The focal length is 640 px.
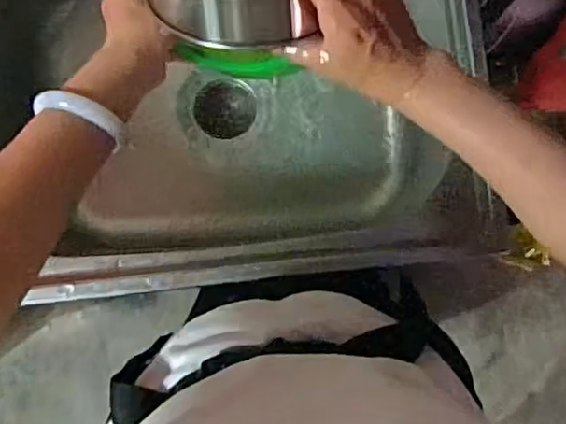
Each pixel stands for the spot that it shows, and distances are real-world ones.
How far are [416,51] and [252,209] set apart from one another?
1.233 feet

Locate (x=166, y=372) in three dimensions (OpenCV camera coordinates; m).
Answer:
(-0.079, 0.110, 0.469)

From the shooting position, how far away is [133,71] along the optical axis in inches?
17.04

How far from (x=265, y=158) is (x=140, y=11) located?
32.8cm

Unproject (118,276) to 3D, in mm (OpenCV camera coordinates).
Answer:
(-135, 52, 557)

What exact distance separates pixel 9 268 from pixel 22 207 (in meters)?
0.033

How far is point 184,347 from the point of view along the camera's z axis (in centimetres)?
47.9

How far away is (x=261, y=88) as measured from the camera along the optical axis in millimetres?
744

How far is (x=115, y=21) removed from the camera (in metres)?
0.447

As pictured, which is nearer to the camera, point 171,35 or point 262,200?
point 171,35

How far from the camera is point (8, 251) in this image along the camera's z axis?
0.365 meters

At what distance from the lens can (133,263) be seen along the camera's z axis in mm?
561

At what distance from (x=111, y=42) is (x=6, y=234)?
0.484ft

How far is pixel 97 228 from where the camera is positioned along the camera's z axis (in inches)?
28.19

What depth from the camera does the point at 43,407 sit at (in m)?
1.281

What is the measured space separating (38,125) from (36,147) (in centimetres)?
1.9

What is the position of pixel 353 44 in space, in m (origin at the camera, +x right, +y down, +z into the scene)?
(0.044, -0.105, 0.391)

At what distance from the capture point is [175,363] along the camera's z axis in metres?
0.472

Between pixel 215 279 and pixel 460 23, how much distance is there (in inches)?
12.25

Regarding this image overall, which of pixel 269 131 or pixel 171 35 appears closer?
pixel 171 35

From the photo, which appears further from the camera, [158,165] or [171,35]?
[158,165]
